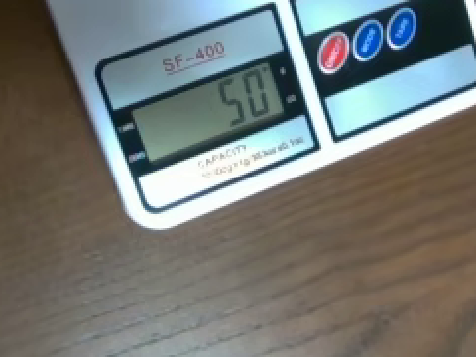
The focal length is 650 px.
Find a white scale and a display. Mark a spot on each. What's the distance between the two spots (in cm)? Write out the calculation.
White scale: at (272, 36), depth ≈ 22.8 cm
Display: at (229, 104), depth ≈ 22.6 cm
Offset in the image plane ≈ 2.9 cm
Depth offset = 22.8 - 22.6 = 0.2 cm
Distance = √(offset in the image plane² + depth offset²) = √(2.9² + 0.2²) = 2.9 cm
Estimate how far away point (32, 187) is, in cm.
22.9
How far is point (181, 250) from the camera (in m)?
0.239
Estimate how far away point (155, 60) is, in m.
0.219
